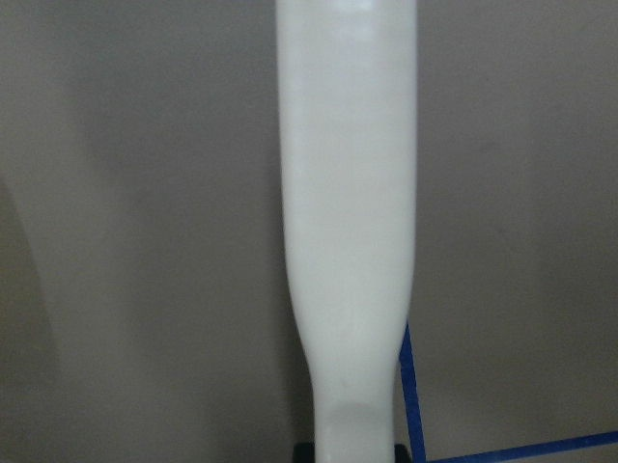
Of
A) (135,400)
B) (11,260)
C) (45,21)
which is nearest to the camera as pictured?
(45,21)

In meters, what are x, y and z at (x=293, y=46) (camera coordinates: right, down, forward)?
(-0.004, -0.045, 0.109)

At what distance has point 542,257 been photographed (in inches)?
11.89

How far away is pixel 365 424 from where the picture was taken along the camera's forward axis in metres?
0.119

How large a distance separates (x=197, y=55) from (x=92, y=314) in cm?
18.8

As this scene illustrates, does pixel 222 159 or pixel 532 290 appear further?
pixel 532 290

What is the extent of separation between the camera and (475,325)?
312mm

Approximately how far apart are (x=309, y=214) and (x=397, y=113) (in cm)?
3.3

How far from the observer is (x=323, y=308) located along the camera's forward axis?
0.377 ft

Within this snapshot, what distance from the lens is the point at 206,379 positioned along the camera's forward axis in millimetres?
318

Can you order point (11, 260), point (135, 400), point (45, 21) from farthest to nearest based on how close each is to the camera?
point (135, 400)
point (11, 260)
point (45, 21)

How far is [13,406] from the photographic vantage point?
1.051 ft

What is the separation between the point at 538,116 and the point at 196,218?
229mm

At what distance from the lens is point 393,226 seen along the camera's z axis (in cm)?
11.2

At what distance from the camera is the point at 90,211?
0.293 metres

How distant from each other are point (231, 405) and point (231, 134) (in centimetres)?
19.2

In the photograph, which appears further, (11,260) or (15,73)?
(11,260)

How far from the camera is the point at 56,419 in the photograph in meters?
0.323

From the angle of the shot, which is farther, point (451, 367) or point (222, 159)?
point (451, 367)

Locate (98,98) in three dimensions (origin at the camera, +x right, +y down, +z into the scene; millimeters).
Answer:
(-132, -82, 278)

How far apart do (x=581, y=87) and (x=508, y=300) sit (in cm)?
14.5

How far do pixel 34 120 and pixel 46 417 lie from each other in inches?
8.28

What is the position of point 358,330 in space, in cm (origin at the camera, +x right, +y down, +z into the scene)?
(1.2, 2.6, 11.4)
